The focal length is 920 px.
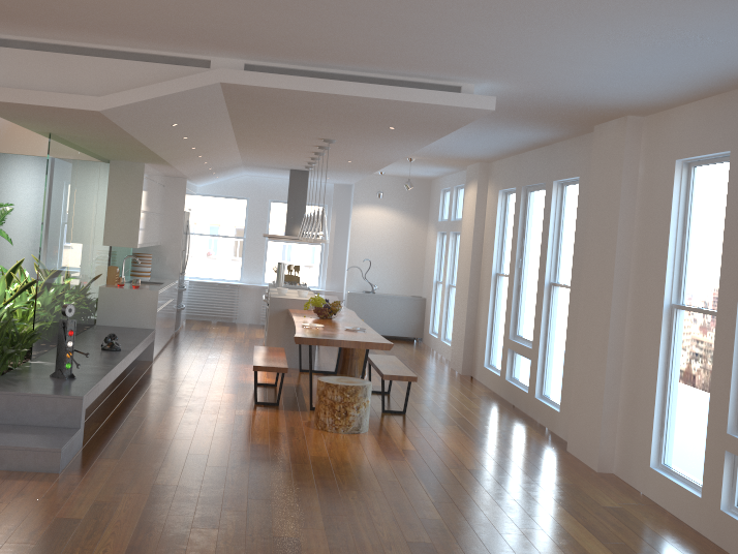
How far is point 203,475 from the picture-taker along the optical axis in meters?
5.94

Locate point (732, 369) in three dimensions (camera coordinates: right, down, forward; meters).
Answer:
(2.12, 0.54, 5.40)

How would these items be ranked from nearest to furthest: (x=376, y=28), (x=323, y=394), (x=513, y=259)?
(x=376, y=28), (x=323, y=394), (x=513, y=259)

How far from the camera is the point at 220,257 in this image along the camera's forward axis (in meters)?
15.8

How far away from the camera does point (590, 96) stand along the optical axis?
20.4 ft

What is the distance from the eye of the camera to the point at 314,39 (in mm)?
5138

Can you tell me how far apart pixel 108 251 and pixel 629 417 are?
666 centimetres

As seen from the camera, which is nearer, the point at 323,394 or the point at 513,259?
the point at 323,394

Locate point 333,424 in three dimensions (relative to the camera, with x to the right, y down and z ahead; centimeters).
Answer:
(-29, 121, 758)

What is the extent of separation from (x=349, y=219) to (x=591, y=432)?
8.96 metres

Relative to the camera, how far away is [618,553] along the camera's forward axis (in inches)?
202

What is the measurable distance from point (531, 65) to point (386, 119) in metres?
1.76

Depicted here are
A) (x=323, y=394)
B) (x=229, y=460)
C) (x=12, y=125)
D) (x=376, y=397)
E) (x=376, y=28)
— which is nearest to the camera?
(x=376, y=28)

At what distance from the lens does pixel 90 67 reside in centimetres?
582

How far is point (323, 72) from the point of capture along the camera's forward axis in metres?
6.04

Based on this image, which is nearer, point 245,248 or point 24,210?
point 24,210

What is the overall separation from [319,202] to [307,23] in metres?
11.1

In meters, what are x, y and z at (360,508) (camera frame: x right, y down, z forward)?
(-0.05, 1.38, 5.55)

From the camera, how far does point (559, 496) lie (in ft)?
20.4

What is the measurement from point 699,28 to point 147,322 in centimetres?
774

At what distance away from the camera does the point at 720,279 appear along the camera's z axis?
220 inches

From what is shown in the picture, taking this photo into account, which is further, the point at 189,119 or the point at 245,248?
the point at 245,248

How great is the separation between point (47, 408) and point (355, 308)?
29.4ft
